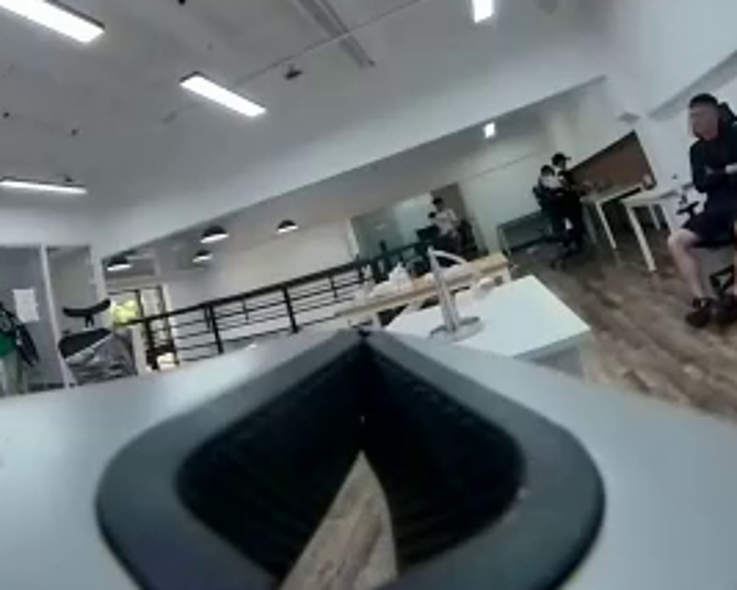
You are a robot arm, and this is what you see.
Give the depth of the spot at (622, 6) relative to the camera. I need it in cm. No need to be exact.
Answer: That's 306 cm.
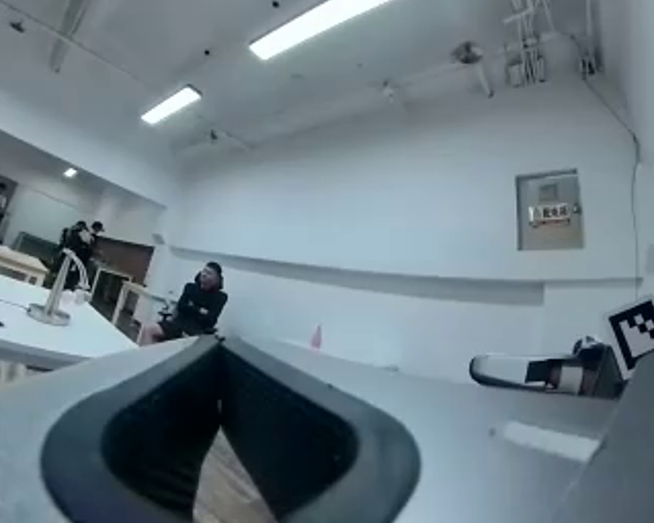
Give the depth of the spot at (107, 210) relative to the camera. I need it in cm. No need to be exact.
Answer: That's 503 cm.
